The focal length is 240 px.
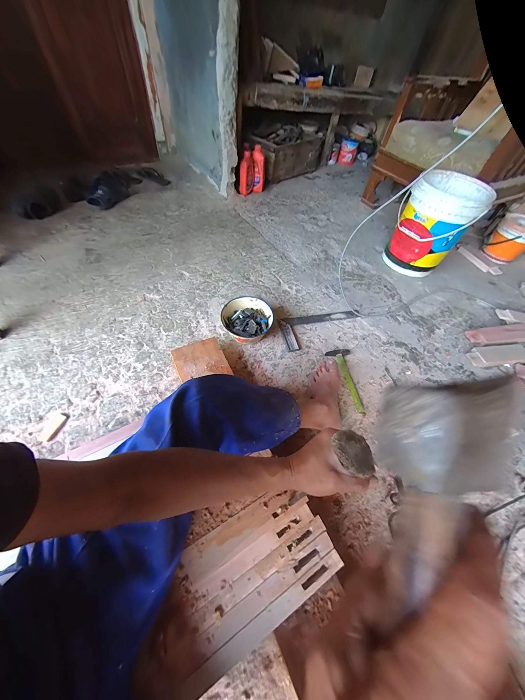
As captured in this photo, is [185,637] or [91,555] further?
[185,637]

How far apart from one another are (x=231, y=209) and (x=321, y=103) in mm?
1054

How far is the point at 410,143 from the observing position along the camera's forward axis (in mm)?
1334

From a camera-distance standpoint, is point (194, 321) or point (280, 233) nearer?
point (194, 321)

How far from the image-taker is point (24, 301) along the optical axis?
2.894ft

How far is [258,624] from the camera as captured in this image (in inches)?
15.43

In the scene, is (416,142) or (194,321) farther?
(416,142)

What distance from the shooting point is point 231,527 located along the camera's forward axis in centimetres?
46.5

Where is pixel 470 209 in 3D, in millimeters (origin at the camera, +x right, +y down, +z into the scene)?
(813, -549, 944)

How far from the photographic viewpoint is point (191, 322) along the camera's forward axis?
3.044ft

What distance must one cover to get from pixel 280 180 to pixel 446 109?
1069mm

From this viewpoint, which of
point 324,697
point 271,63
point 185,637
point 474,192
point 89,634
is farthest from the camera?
point 271,63

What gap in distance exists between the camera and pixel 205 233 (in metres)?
1.30

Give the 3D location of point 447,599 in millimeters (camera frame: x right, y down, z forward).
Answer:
(79, 106, 103)

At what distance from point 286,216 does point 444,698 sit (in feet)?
5.64

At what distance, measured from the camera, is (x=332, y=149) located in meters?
2.07

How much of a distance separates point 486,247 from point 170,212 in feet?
5.91

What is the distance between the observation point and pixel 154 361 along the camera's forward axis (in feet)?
2.65

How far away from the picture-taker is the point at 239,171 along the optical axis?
1.50 metres

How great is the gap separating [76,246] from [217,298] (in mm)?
718

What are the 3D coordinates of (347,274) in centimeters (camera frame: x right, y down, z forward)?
(42.4, -37.7, 119.8)

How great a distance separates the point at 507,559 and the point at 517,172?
72.47 inches

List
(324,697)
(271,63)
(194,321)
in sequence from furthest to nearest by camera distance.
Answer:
(271,63), (194,321), (324,697)
